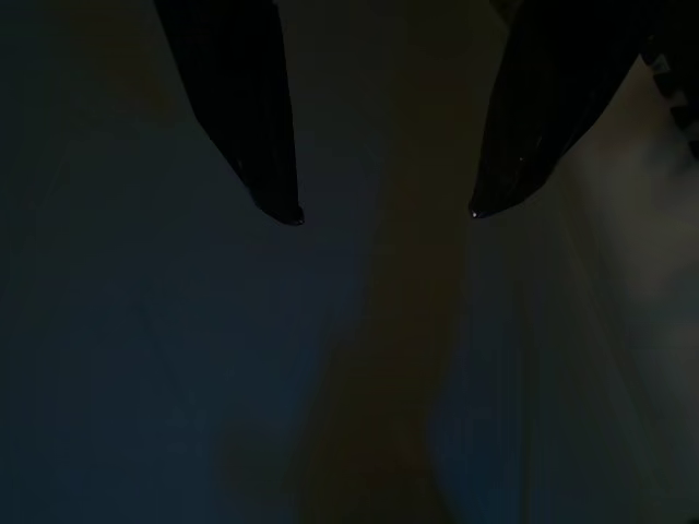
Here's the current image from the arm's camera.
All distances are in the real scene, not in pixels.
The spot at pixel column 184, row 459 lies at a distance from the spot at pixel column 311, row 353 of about 8.4 centimeters.
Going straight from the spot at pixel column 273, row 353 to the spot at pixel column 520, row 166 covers 16.5 centimeters.
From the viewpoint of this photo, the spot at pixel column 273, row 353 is 22.2 centimeters away.
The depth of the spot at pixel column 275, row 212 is 10.1 centimeters.
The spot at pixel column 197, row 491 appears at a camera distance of 17.5 centimeters.
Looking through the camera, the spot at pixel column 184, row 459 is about 17.6 centimeters away.
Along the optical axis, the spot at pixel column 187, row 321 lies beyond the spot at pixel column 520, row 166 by 10.7 centimeters.
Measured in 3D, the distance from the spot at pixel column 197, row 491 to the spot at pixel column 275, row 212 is 13.6 centimeters.
